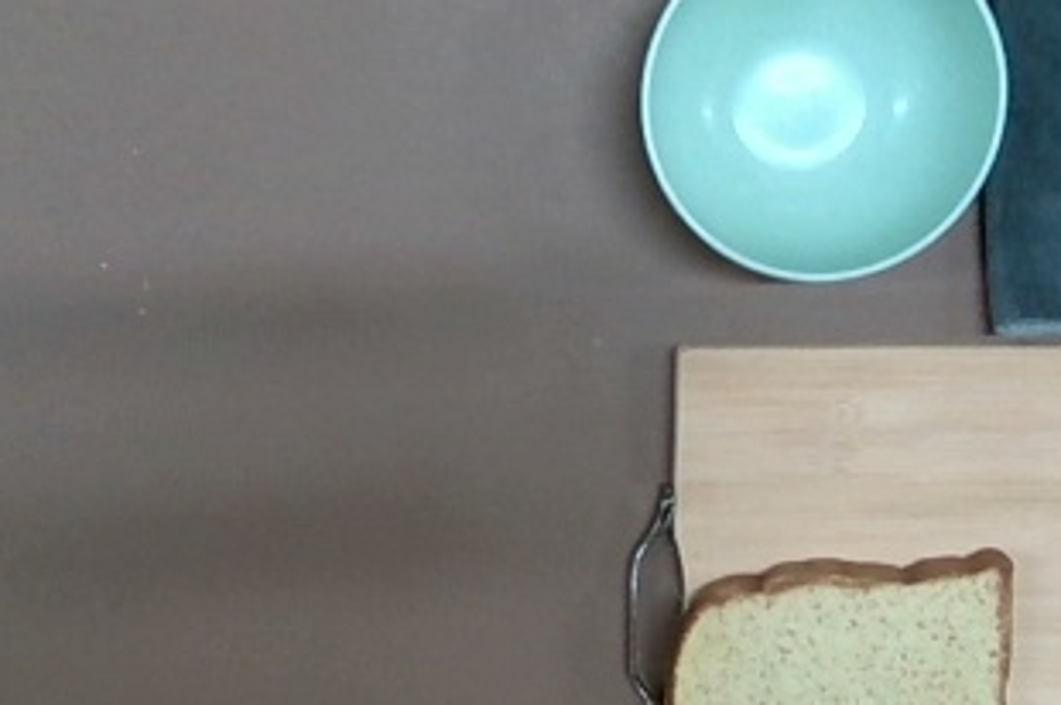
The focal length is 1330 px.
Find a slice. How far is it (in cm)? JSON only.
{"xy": [836, 689], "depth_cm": 54.9}
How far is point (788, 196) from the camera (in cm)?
52.5
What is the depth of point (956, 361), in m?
0.54
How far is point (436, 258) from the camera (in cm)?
55.0
